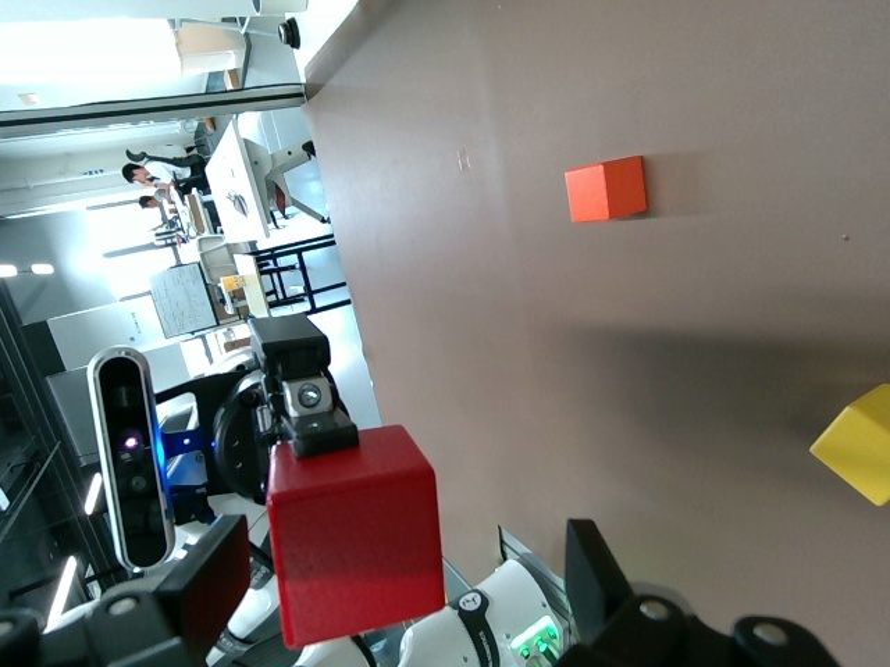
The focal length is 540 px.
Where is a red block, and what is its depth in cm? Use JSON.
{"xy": [353, 513], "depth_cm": 22.2}
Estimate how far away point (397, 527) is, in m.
0.226
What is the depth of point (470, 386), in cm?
93.9
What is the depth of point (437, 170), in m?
0.832
